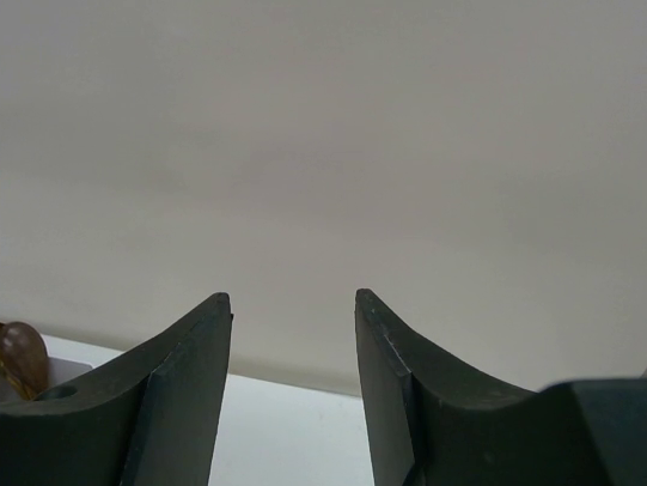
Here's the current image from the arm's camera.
Q1. Which one is farther, camera-wise: the spot at (293,201) or the spot at (108,353)?
A1. the spot at (108,353)

Q2. What's the straight distance from the spot at (108,353) over to the spot at (293,201)?
A2. roughly 12.5 in

Q3. What's the camera's distance to the spot at (329,216)?
A3. roughly 17.9 in

Q4. Find which of the spot at (63,370) and the spot at (40,169) lies farther from the camera.
A4. the spot at (40,169)

Q5. Please tell me the depth of the spot at (616,244) as seen from the camera.
A5. roughly 17.2 in

Q6. What's the camera's distance to the spot at (592,48)?
A6. roughly 13.9 in

Q7. What distance separates the spot at (40,169) from the spot at (616,244)?
A7. roughly 22.0 in

Q8. Please compute the straight-line distance between the spot at (592,48) and the spot at (329,216).
A8. roughly 9.8 in

